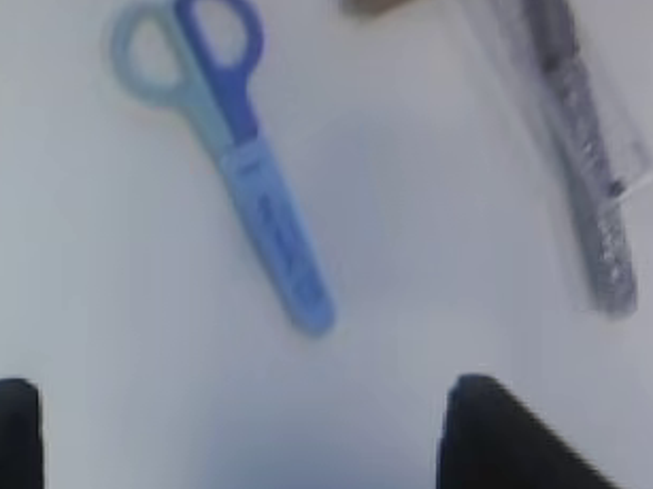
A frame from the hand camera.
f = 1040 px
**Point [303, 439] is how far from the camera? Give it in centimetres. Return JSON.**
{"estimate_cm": 34.2}

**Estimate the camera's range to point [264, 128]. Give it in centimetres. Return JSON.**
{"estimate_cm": 34.2}

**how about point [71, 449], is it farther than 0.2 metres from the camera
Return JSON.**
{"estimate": true}

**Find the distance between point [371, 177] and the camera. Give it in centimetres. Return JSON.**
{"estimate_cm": 35.7}

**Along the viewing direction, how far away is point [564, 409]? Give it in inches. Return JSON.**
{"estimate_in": 15.1}

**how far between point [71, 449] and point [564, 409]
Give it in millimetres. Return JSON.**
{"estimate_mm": 174}

